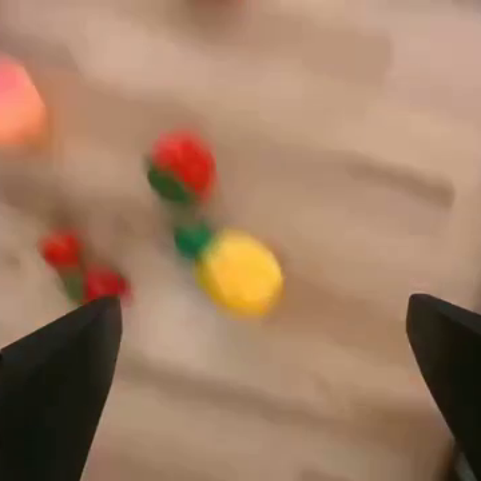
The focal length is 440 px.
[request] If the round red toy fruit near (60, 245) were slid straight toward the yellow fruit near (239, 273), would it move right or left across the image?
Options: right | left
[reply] right
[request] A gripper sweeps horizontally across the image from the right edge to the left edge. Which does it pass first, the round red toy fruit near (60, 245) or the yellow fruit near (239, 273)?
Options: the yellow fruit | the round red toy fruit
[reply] the yellow fruit
